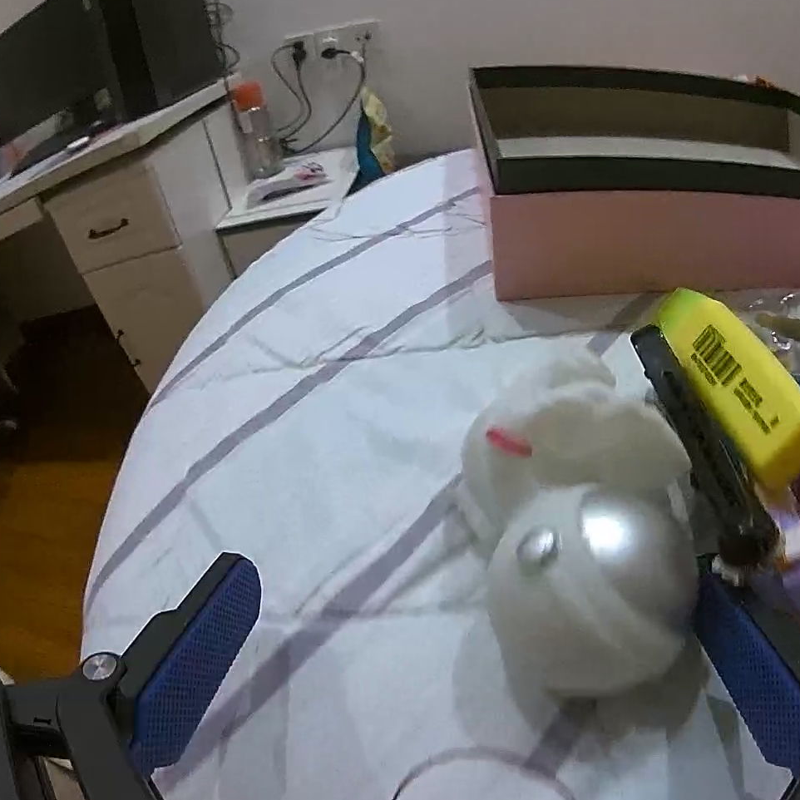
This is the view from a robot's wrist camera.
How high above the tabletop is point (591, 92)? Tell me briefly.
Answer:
Point (591, 92) is 0.039 metres above the tabletop.
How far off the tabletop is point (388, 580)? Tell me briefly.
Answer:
Point (388, 580) is 0.000 metres above the tabletop.
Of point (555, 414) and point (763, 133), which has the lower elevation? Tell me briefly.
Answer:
The one that's lower is point (763, 133).
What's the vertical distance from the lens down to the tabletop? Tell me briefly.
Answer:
The lens's height over the tabletop is 0.115 metres.
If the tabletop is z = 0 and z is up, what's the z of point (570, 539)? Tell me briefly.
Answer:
Relative to the tabletop, the height of point (570, 539) is 0.037 metres.
